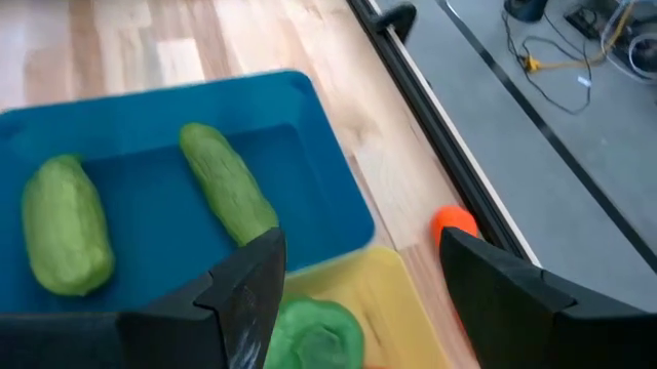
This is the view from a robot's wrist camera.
If the black frame rail at pixel column 397, row 16 is the target, is a rightward correction in the camera view the wrong move?
=> no
Suppose a radar at the camera lens pinged once. Would the echo off the black frame rail at pixel column 397, row 16 arrive before the echo off the green pepper at pixel column 318, row 338?
=> no
